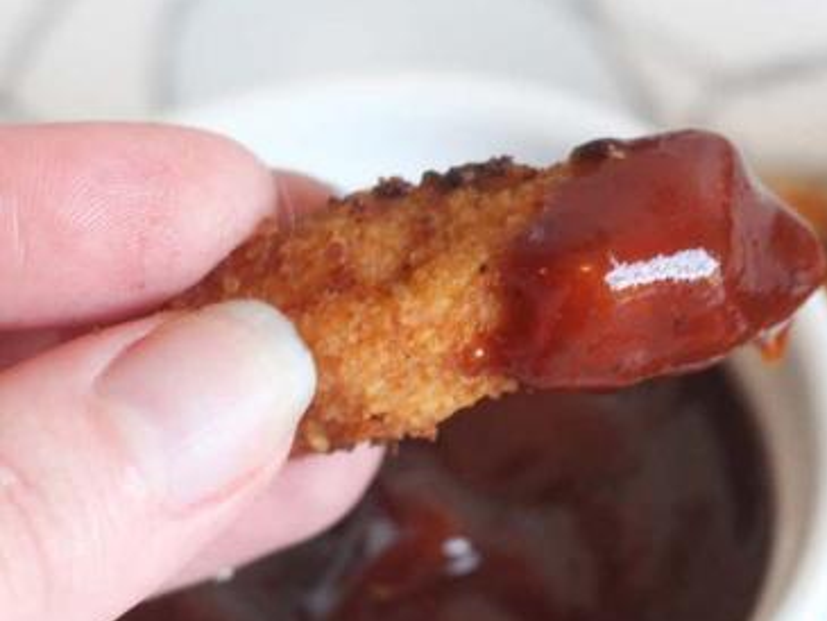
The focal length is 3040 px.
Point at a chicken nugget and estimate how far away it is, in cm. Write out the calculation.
Location: (524, 282)
Edges: (175, 304), (810, 236)
Span in the image = √((810 - 175)² + (304 - 236)²) = 639 px
Physical span ≈ 4.7 cm
Depth = focal length × physical span / span in the image = 3040 × 4.7 / 639 = 22.4 cm
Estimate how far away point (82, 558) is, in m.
0.213
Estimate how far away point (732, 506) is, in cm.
26.3
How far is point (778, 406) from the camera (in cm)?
26.5
